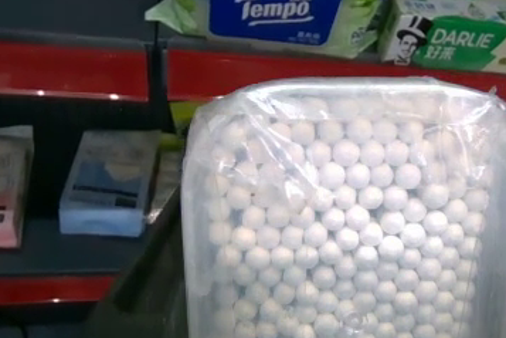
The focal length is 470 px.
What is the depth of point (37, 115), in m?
0.76
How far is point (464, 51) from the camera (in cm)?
41.6
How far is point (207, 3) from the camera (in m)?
0.34
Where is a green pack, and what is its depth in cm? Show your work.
Pixel: (447, 33)
Endpoints: (492, 69), (500, 6)
Span in the image = sqrt((500 - 492)**2 + (69 - 6)**2) = 64 px
Actual span ~ 5.5 cm
Depth = focal length * actual span / span in the image = 470 * 5.5 / 64 = 40.4 cm
